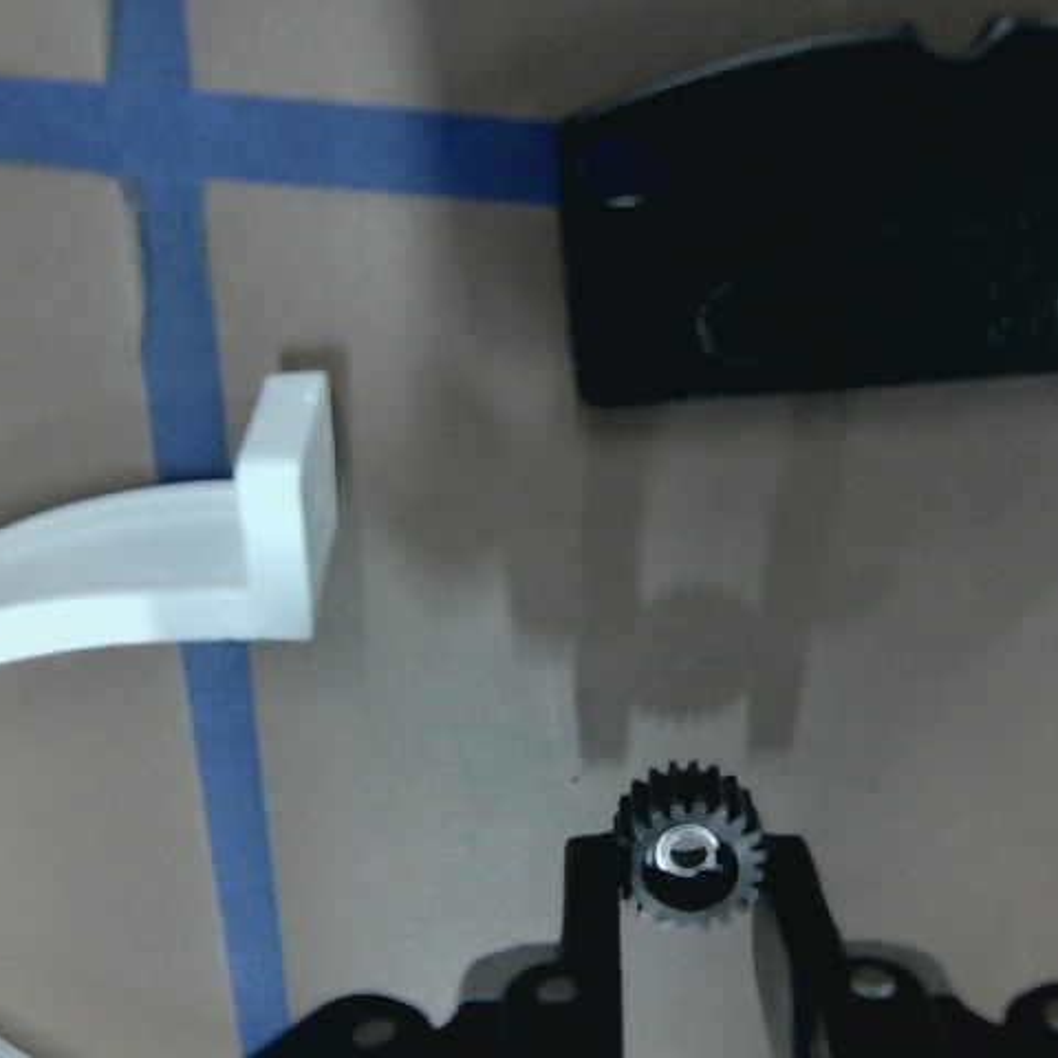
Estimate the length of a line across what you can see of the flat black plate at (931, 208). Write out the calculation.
Actual size ≈ 3.8 cm
Edge pixels: (924, 49), (950, 381)
Size in the image = √((950 - 924)² + (381 - 49)²) = 333 px
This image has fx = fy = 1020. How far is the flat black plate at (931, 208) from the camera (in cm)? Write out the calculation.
Distance = focal length × actual size / size in the image = 1020 × 3.8 / 333 = 11.6 cm
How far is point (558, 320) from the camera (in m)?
0.132
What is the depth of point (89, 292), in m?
0.126
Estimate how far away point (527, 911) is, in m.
0.185
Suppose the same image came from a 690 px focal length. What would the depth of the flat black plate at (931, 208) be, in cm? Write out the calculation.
Distance = focal length × actual size / size in the image = 690 × 3.8 / 333 = 7.9 cm
